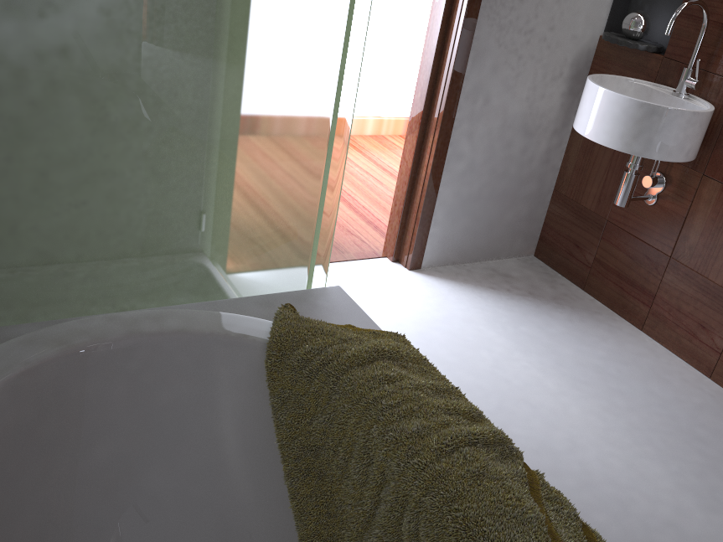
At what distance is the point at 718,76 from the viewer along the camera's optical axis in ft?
7.92

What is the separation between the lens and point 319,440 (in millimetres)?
1348

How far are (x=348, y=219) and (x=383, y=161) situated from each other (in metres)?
0.90

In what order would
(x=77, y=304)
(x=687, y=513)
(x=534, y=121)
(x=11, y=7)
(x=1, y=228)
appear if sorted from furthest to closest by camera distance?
(x=534, y=121) > (x=687, y=513) > (x=77, y=304) > (x=1, y=228) > (x=11, y=7)

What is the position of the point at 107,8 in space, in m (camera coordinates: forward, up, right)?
(1.24, 0.43, -0.42)

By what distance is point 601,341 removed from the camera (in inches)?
105

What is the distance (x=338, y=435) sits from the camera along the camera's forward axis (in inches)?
52.0

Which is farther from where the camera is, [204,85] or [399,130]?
[399,130]

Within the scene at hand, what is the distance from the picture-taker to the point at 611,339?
2685 mm

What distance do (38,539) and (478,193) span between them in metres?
2.04

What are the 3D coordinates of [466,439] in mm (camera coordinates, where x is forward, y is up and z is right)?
(1214, -277, 172)

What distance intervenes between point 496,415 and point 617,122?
3.23 feet

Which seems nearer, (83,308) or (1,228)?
(1,228)

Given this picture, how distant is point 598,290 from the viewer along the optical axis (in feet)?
9.66

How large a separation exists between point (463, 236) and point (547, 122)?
1.82 ft

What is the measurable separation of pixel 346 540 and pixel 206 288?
0.60m

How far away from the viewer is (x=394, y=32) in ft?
13.8

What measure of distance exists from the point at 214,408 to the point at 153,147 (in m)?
0.51

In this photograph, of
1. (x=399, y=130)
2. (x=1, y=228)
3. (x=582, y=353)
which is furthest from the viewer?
(x=399, y=130)

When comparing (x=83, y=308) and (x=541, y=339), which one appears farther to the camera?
(x=541, y=339)

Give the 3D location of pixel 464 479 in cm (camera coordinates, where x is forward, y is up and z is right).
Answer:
(113, -32, 16)

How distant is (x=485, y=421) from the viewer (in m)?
1.32

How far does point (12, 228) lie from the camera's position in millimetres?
1337
